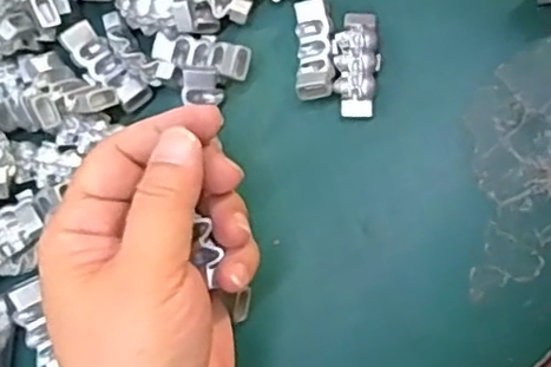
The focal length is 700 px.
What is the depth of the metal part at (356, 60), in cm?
32.0
